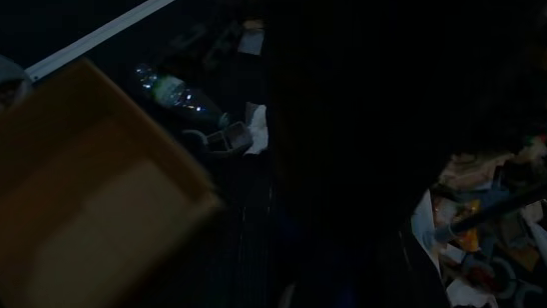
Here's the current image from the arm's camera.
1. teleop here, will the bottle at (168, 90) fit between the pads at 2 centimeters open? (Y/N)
N
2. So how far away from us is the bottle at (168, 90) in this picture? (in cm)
70.9
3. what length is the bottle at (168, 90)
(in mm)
191
